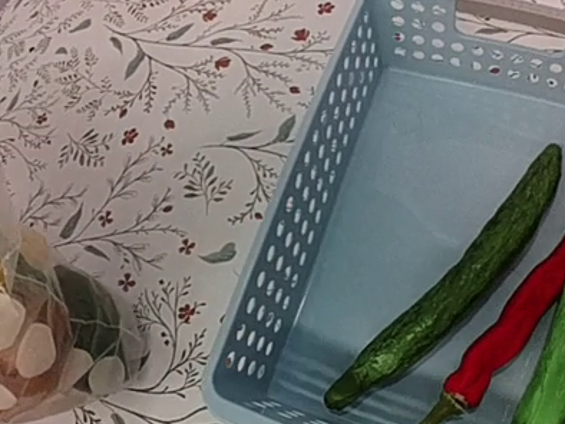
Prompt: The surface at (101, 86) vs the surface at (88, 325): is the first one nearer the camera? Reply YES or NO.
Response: NO.

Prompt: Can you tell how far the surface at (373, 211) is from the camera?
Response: 328 millimetres.

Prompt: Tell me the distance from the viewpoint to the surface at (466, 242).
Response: 301 millimetres.

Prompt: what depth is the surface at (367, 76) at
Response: 346 millimetres.

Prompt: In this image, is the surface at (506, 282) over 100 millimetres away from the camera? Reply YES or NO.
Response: YES.

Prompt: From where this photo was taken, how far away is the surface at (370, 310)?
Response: 299 millimetres.

